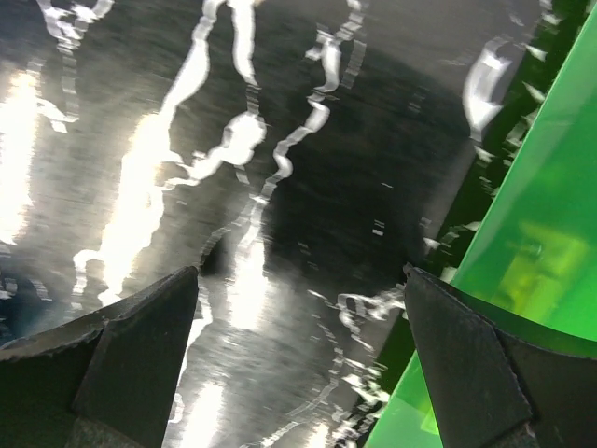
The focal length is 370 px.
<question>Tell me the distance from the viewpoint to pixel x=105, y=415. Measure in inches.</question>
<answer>Somewhere near 3.2 inches.</answer>
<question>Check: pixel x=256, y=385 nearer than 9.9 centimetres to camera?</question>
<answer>No</answer>
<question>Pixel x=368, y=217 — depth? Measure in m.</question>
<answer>0.145 metres, roughly.</answer>
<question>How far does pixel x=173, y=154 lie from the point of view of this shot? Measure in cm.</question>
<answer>That's 14.2 centimetres.</answer>
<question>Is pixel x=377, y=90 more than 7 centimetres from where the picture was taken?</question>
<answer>Yes</answer>
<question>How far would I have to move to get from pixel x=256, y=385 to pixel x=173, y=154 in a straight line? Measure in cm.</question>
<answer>11.3 centimetres or so.</answer>
